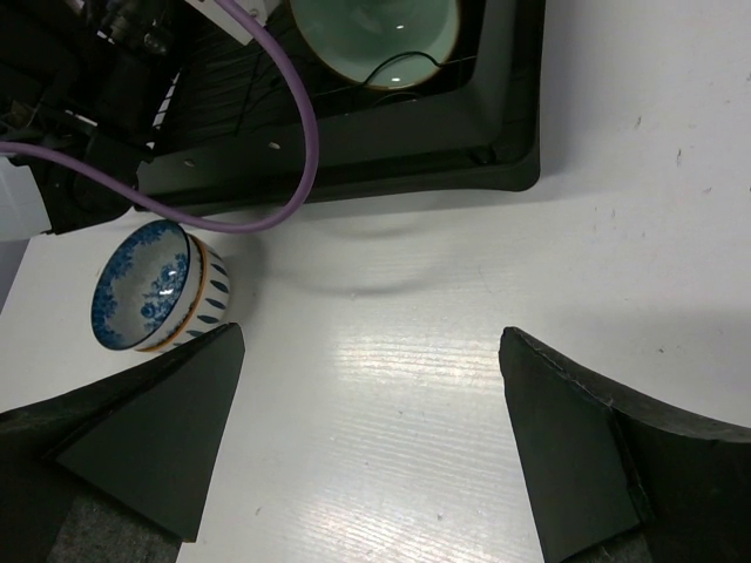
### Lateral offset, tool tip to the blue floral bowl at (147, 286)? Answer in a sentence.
The sideways correction needed to align the end effector with the blue floral bowl is 22.5cm to the left.

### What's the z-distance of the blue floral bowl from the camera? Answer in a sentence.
The estimated depth of the blue floral bowl from the camera is 44.2cm.

